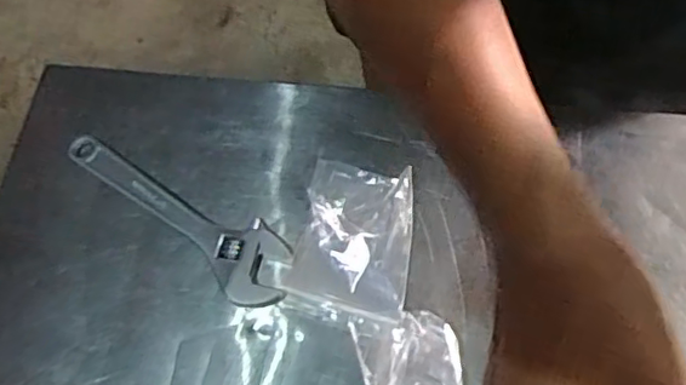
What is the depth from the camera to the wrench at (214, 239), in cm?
48.0
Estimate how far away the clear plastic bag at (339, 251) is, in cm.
46.4
